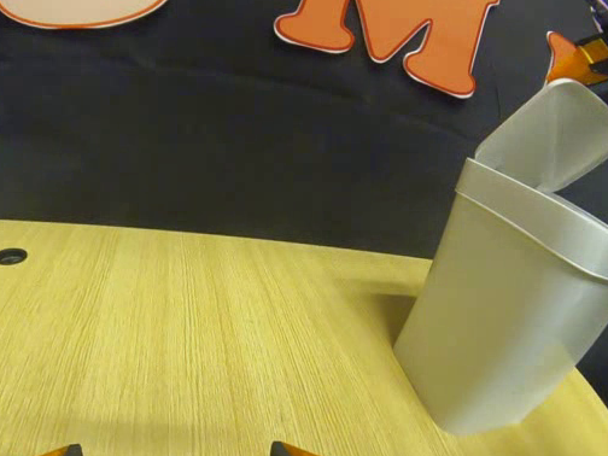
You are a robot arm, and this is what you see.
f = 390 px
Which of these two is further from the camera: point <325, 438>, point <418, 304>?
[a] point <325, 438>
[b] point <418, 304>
[b] point <418, 304>
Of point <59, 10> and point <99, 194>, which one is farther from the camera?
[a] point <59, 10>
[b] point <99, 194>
[b] point <99, 194>
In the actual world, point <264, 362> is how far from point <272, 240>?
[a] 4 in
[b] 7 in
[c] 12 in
[c] 12 in
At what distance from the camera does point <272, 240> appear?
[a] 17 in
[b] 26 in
[b] 26 in
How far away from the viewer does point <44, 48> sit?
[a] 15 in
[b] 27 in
[a] 15 in
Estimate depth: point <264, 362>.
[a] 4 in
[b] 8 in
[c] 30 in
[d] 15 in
[d] 15 in
